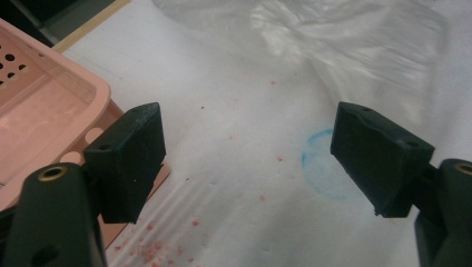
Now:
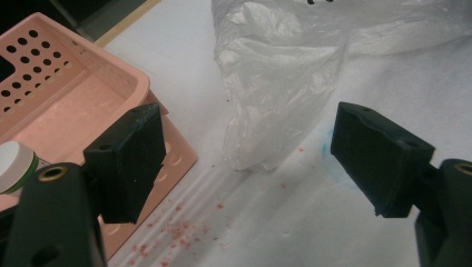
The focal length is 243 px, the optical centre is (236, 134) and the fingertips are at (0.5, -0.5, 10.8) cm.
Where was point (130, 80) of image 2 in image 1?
[90, 89]
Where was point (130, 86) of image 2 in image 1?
[91, 94]
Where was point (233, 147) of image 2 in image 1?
[208, 158]
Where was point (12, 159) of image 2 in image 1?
out of view
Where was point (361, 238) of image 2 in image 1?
[344, 252]
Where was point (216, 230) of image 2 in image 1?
[192, 251]
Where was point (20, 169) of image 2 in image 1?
out of view
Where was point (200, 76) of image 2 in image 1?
[172, 81]
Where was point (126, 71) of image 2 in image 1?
[85, 79]
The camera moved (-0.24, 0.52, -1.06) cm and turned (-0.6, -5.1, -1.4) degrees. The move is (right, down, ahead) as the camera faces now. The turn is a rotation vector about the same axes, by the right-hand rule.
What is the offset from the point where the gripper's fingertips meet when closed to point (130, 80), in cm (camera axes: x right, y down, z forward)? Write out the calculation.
In image 1: (90, 89)
Lens distortion: small, but the shift is too small to rely on once the turn is undone
Estimated depth ≈ 15.2 cm
Right of the camera = (x - centre x) × depth / focal length = (130 - 236) × 15.2 / 243 = -6.6 cm
Down from the camera = (y - centre y) × depth / focal length = (80 - 134) × 15.2 / 243 = -3.4 cm
From the fingertips = (right, down, depth) - fingertips = (-6.6, -3.4, 15.2) - (0.5, -0.5, 10.8) = (-7.1, -2.9, 4.4) cm
Between the fingers? no
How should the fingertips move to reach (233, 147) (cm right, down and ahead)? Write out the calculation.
In image 1: (208, 158)
Lens distortion: small
With the camera's turn undone = (208, 158) rotated by (0.6, 5.1, 1.4) degrees = (229, 155)
Parallax in y = 155 - 147 = 8 px, too small to triangulate
Estimated depth ≈ 19.1 cm
Right of the camera = (x - centre x) × depth / focal length = (233 - 236) × 19.1 / 243 = -0.2 cm
Down from the camera = (y - centre y) × depth / focal length = (147 - 134) × 19.1 / 243 = 1.0 cm
From the fingertips = (right, down, depth) - fingertips = (-0.2, 1.0, 19.1) - (0.5, -0.5, 10.8) = (-0.7, 1.5, 8.3) cm
Between the fingers? no
